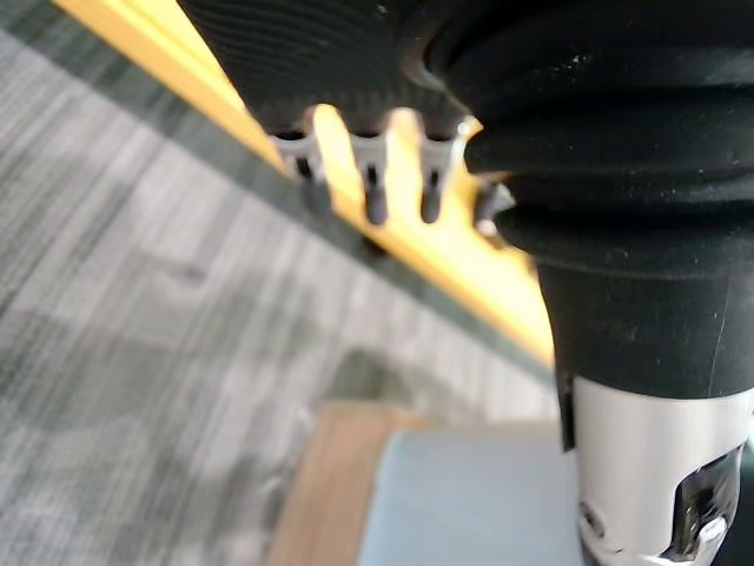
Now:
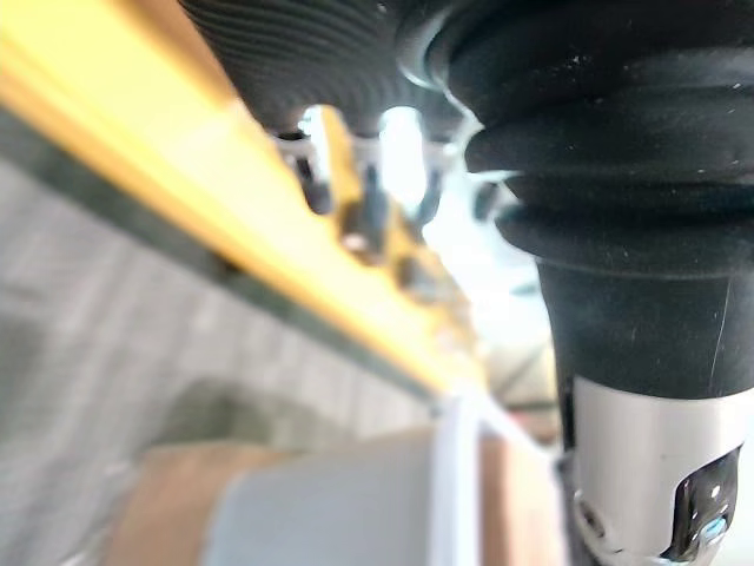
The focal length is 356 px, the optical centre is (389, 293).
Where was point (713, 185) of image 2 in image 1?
on the gripper
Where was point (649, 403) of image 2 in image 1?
on the gripper
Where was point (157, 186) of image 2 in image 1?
[332, 183]
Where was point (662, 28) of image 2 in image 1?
on the gripper
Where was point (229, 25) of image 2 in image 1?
on the gripper
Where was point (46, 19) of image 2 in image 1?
hidden
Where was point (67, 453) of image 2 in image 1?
[268, 398]
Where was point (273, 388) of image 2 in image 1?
[412, 361]
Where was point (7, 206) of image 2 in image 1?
[224, 206]
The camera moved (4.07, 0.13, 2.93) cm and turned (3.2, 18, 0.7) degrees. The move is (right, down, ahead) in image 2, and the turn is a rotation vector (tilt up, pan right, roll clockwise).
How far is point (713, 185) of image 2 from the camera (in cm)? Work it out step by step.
In image 1: it moves with the camera, so can't triangulate
Depth ≈ 4.9 cm
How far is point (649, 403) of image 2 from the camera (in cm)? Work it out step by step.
In image 1: it moves with the camera, so can't triangulate
Depth ≈ 7.5 cm
